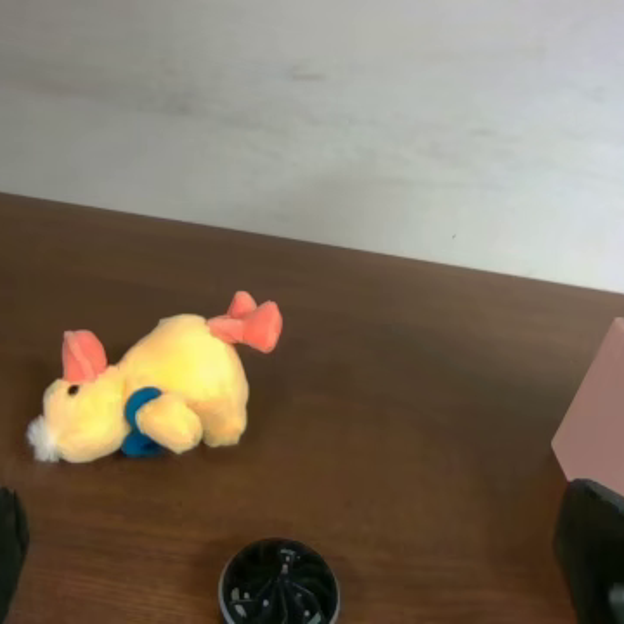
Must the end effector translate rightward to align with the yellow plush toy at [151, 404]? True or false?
False.
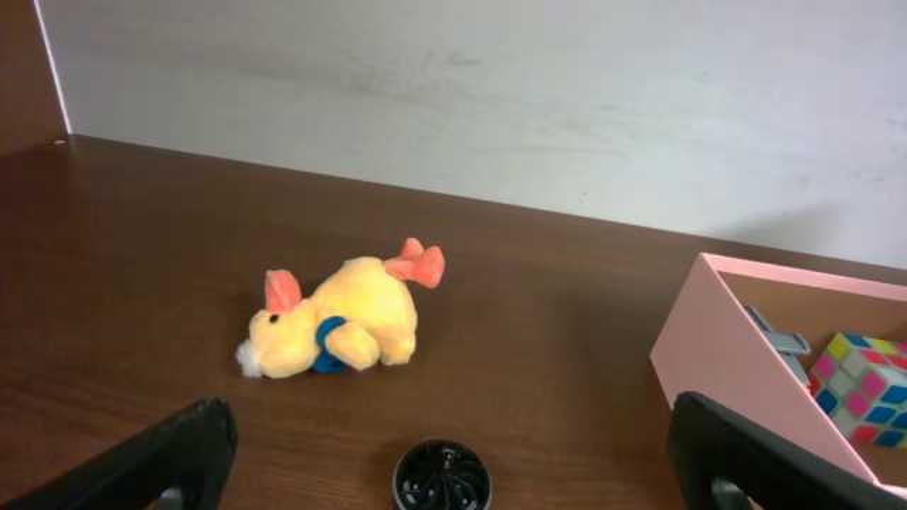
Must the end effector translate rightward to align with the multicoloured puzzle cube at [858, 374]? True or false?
True.
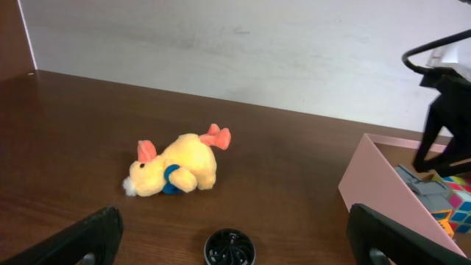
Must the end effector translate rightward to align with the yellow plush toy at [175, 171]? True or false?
False.
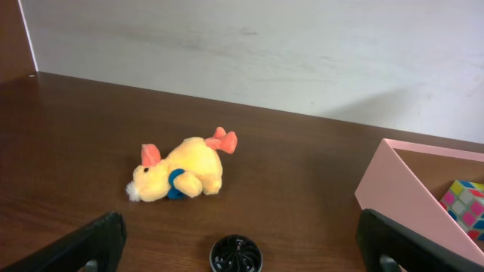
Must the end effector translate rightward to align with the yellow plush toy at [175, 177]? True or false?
False.
